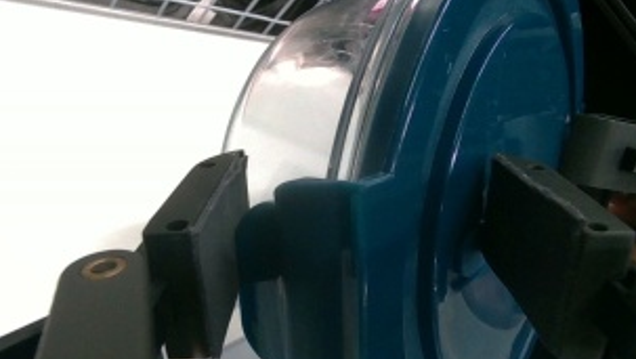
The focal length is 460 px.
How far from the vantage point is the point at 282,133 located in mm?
136

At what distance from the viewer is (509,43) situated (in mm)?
113

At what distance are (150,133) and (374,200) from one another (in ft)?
1.34

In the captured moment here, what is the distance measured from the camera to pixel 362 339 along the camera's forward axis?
0.08 metres

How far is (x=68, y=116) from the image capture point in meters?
0.40

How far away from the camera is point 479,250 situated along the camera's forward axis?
123mm

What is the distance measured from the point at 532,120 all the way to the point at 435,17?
0.251ft

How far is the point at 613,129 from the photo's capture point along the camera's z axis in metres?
0.15

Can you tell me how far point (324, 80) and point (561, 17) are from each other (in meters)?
0.08

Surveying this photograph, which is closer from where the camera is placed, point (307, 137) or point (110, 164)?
point (307, 137)

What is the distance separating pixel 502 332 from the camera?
0.515 feet

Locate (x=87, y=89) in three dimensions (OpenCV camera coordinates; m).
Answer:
(-0.210, -0.082, 0.427)

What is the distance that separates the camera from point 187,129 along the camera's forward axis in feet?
1.58

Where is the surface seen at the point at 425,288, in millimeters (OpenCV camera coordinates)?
(23, 23, 96)

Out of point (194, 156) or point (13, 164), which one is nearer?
point (13, 164)

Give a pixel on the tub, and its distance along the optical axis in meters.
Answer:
(297, 120), 0.131 meters

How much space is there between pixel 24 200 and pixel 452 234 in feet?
1.11

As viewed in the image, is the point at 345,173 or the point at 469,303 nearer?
the point at 345,173
